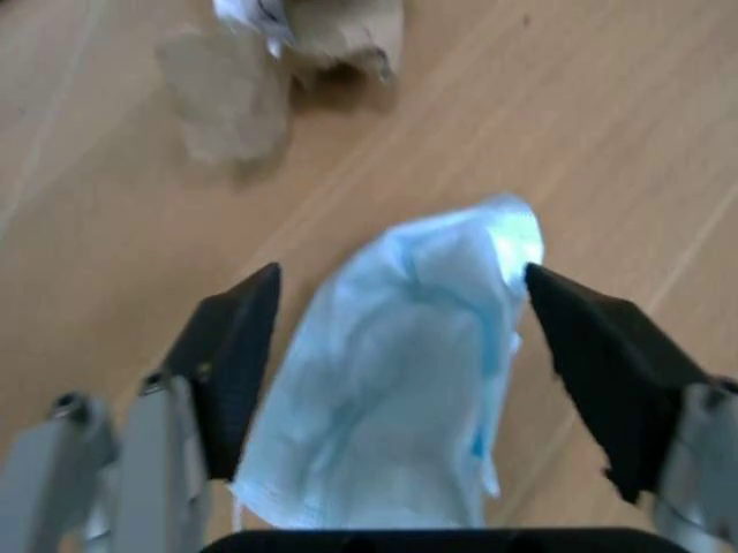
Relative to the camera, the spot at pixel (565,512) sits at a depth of 16.0 cm.
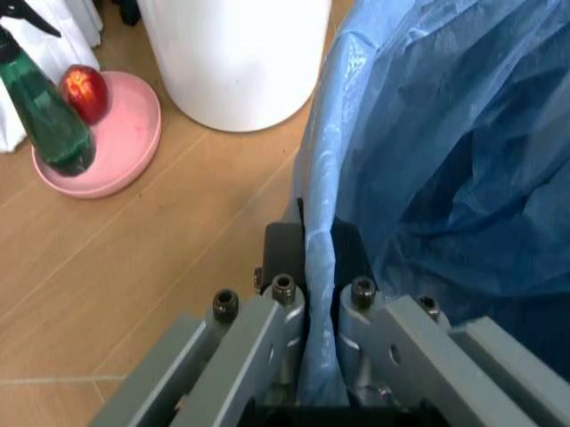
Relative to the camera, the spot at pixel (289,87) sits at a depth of 53.5 cm.
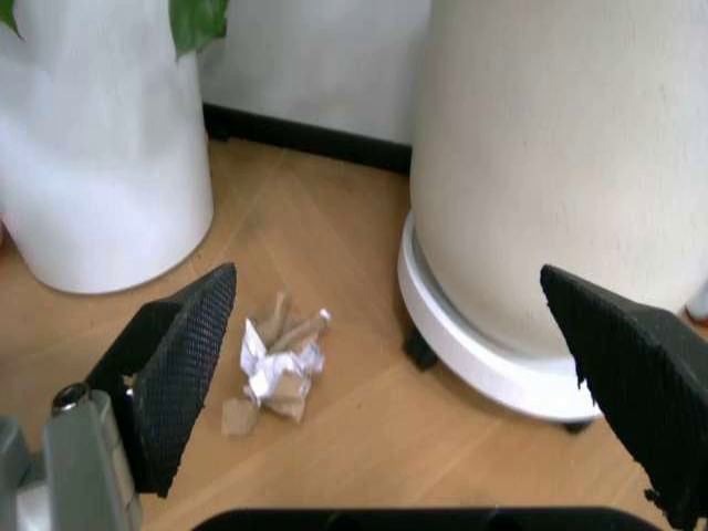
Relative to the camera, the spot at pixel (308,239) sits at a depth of 79.2 cm.
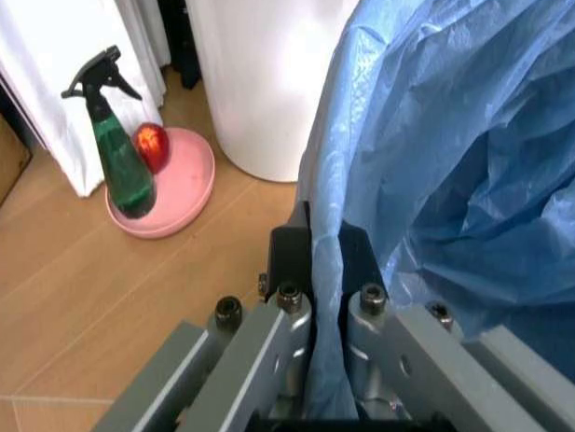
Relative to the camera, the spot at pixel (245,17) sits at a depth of 45.0 cm.
